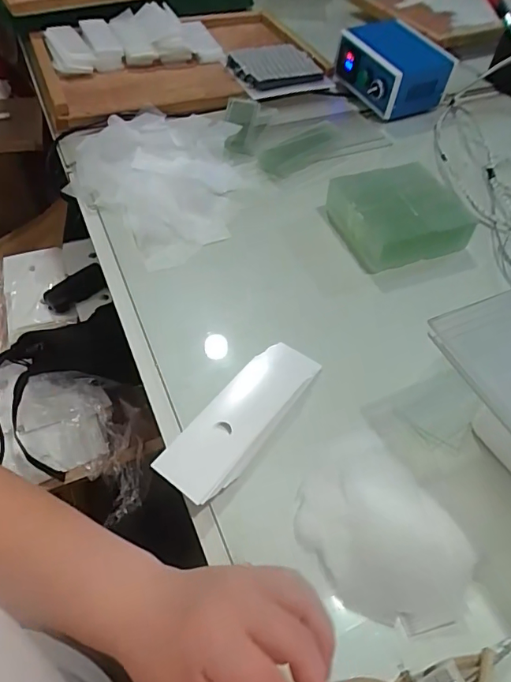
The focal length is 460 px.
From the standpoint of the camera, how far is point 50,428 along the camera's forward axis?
0.678 m

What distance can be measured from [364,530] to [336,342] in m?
0.262

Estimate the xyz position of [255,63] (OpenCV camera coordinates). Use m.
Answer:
(0.001, -0.486, 0.815)

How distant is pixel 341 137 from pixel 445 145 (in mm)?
172

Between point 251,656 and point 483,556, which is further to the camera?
point 483,556

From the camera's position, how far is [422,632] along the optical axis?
341mm

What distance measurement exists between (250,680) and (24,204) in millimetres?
1453

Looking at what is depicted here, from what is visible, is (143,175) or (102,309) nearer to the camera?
(143,175)

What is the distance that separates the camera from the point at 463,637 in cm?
33.8

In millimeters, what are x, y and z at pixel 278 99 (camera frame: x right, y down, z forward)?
(39, -404, 780)

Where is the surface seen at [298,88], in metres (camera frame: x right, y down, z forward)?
(0.073, -0.430, 0.791)

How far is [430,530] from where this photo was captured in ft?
1.242

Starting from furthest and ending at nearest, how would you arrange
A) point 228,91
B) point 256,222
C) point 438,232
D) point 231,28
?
1. point 231,28
2. point 228,91
3. point 256,222
4. point 438,232

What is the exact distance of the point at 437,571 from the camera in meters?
0.361

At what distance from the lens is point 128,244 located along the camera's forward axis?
581 mm

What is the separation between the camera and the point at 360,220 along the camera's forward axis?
0.568 m

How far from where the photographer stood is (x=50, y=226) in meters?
1.311

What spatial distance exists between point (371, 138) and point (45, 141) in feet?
3.050

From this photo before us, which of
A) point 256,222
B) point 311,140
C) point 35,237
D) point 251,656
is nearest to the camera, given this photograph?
point 251,656

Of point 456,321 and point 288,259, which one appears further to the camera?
point 288,259

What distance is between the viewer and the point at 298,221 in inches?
24.37

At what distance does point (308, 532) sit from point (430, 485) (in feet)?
0.374

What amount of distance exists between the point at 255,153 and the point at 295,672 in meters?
0.645
